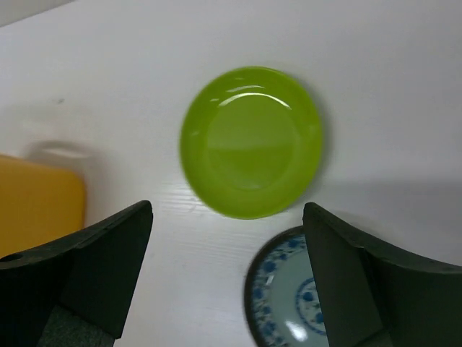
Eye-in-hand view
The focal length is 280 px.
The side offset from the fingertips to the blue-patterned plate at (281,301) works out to 4.9cm to the right.
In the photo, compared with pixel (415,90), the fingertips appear lower.
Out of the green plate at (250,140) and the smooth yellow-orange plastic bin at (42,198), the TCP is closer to the green plate.
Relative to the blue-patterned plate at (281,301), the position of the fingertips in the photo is higher.
